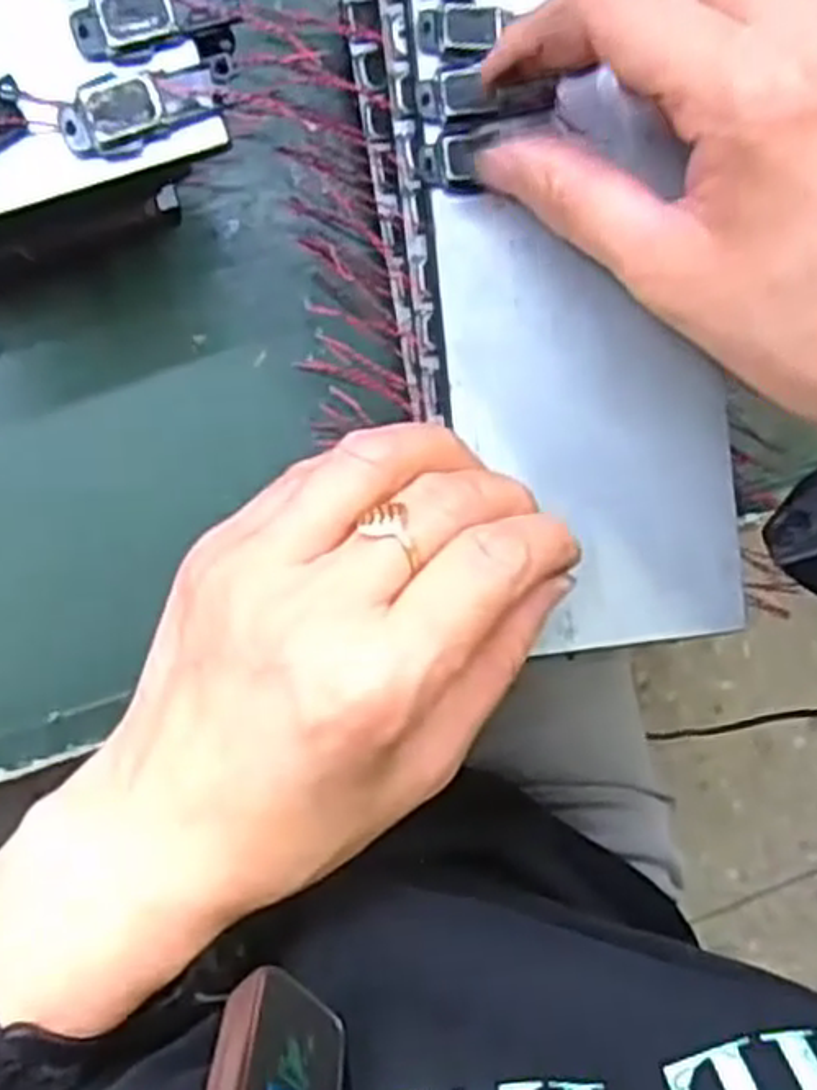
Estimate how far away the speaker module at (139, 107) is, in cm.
23.9
